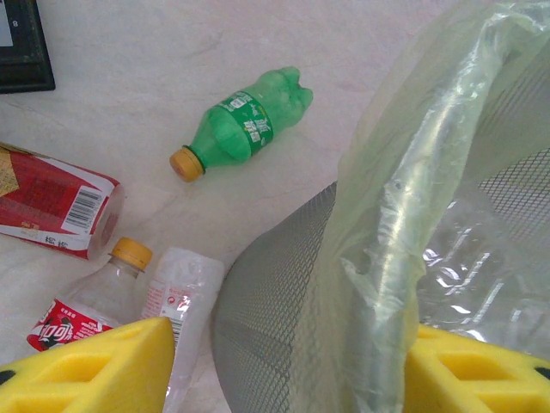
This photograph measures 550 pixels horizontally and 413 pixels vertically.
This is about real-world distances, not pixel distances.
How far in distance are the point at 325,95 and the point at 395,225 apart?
15.14 inches

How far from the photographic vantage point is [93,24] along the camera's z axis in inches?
13.59

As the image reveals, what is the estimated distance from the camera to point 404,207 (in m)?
0.068

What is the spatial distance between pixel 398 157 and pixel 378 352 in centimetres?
3.9

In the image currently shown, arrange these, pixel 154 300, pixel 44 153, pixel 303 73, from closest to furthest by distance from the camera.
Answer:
pixel 154 300
pixel 44 153
pixel 303 73

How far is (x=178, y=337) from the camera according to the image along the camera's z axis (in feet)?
0.833

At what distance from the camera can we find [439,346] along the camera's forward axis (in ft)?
0.234

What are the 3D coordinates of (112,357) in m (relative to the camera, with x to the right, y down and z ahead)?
(-0.032, 0.030, 0.068)

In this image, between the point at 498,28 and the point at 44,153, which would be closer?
the point at 498,28

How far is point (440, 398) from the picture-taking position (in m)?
0.058

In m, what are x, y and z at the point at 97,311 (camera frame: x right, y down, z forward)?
(-0.125, 0.075, 0.243)

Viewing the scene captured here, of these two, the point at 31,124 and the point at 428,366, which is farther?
the point at 31,124

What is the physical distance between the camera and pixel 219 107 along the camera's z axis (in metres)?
0.311

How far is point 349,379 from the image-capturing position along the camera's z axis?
0.204 feet

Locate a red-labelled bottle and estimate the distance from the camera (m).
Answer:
(73,318), 0.229 m

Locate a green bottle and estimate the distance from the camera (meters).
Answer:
(245, 130), 0.308 meters

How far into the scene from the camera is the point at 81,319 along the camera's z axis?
0.757 ft

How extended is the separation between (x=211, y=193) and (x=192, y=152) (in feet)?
0.180

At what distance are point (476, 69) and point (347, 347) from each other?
0.066 meters
